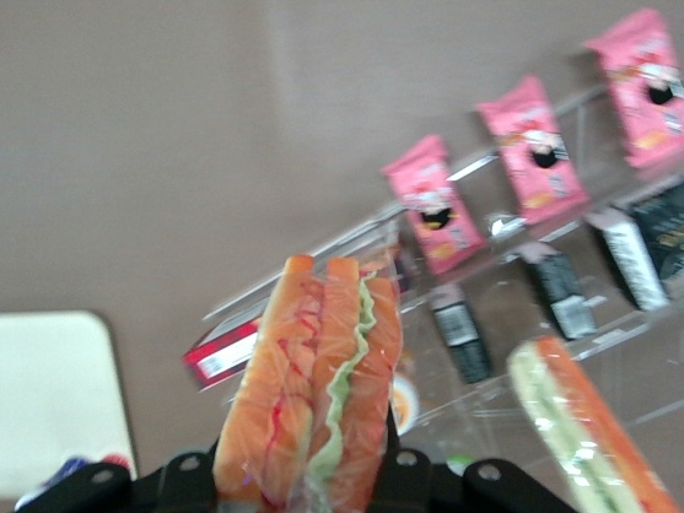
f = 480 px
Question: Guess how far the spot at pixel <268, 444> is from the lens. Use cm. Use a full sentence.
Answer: The spot at pixel <268, 444> lies at roughly 12.2 centimeters from the camera.

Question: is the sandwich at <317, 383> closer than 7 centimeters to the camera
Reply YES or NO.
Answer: NO

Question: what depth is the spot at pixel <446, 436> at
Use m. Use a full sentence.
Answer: The range from the camera to the spot at pixel <446, 436> is 0.549 meters.

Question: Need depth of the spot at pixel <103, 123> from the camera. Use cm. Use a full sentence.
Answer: The z-distance from the camera to the spot at pixel <103, 123> is 54.1 centimeters.

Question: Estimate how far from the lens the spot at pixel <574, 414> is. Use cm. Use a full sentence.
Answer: Seen from the camera, the spot at pixel <574, 414> lies at a depth of 32.5 centimeters.

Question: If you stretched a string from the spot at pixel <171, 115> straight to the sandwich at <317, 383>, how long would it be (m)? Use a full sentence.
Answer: The actual distance between the spot at pixel <171, 115> and the sandwich at <317, 383> is close to 0.470 meters.

